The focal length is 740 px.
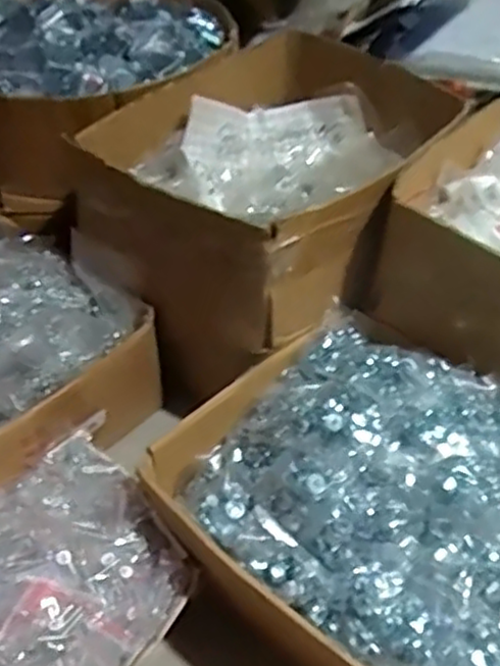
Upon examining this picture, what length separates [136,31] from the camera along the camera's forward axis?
2.705 feet

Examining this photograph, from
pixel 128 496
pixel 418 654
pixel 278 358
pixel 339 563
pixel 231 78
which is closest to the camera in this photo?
pixel 418 654

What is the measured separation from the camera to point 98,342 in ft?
2.19

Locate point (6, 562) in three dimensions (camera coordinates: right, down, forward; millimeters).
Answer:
(-173, 164, 527)

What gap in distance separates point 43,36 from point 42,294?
29.4 cm

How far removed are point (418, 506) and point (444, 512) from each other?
1.8cm

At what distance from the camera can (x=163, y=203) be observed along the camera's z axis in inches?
24.34

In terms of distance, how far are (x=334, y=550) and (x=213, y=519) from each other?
3.72 inches

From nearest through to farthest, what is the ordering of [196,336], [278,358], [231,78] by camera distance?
[278,358]
[196,336]
[231,78]

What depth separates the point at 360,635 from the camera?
1.479ft

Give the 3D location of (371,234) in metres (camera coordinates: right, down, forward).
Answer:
(0.107, -0.086, 0.646)

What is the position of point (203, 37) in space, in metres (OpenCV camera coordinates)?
(-0.051, -0.334, 0.865)

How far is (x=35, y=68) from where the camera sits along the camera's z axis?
774mm

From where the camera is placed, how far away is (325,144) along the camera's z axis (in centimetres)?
83.9

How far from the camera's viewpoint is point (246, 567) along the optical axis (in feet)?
1.66

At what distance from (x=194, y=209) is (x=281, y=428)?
7.33 inches

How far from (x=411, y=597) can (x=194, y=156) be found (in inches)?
19.22

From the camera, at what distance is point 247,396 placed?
61.8 cm

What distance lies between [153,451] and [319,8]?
62.7 centimetres

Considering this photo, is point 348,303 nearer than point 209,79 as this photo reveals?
Yes

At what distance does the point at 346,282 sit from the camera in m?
0.66

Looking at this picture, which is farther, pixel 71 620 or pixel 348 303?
pixel 348 303

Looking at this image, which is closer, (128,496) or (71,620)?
(71,620)
